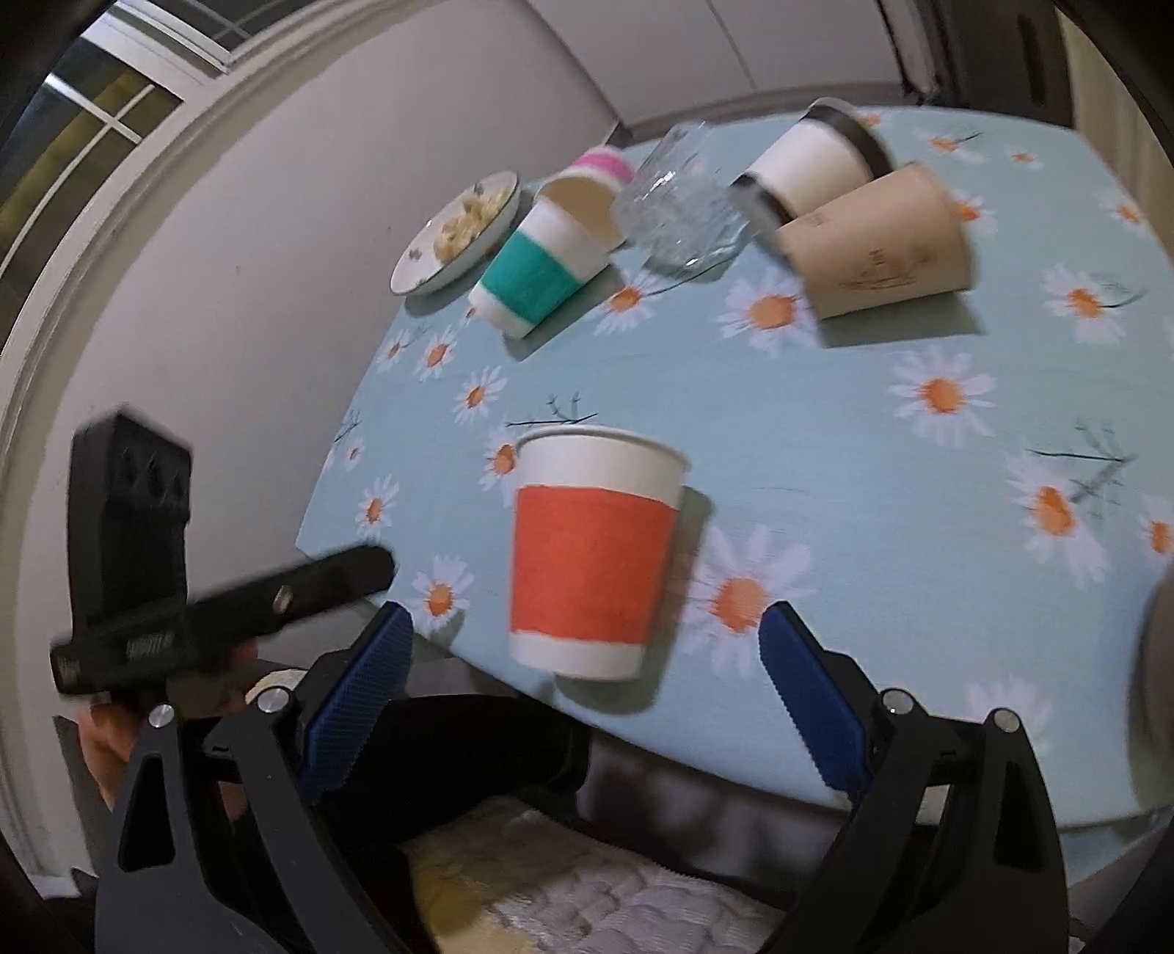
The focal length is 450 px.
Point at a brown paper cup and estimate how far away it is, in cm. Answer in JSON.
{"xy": [890, 240], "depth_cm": 13.8}
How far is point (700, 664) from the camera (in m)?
0.174
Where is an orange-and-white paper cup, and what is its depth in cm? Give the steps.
Position in the image: (596, 492)
Edges: (555, 672), (609, 428)
Span in pixels = √((609 − 555)² + (672 − 428)²) = 250 px
Actual span ≈ 9.0 cm
Depth = focal length × actual span / span in pixels = 450 × 9.0 / 250 = 16.2 cm
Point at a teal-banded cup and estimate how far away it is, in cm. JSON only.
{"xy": [552, 256], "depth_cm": 26.9}
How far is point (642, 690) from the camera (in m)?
0.182
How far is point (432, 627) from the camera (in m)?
0.266
